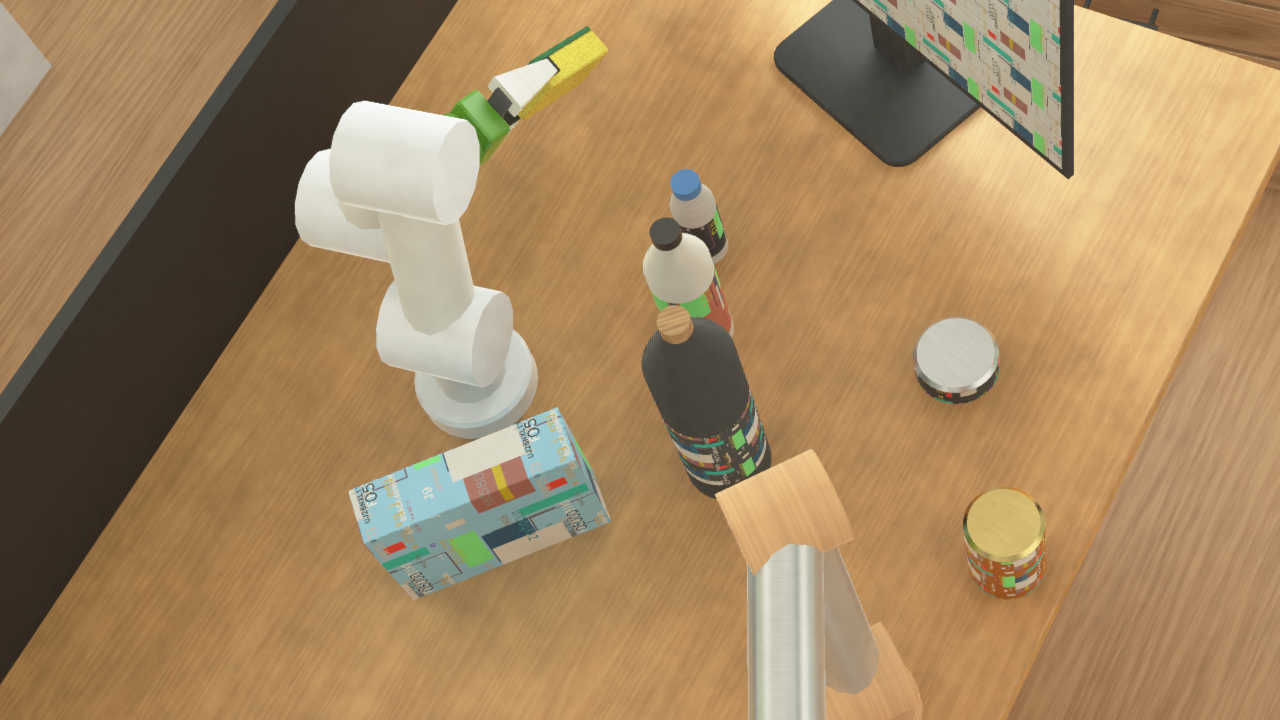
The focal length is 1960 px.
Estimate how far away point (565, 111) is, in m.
2.22
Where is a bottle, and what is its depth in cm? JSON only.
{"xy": [684, 274], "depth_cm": 190.5}
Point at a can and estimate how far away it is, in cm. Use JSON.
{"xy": [956, 360], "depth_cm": 195.0}
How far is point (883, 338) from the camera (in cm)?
201.6
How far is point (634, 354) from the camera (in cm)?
206.4
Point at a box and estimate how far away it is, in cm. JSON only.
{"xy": [480, 505], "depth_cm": 185.9}
